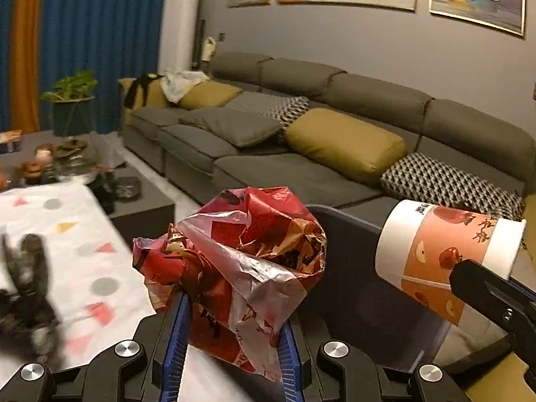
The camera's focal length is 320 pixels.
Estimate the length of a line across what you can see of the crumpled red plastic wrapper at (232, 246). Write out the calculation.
Real size ≈ 6.4 cm
Edges: (192, 345), (256, 188)
Apparent size = √((256 − 192)² + (345 − 188)²) = 170 px
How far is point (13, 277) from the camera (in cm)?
22.0
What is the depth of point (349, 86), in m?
1.721
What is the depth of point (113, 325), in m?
0.275
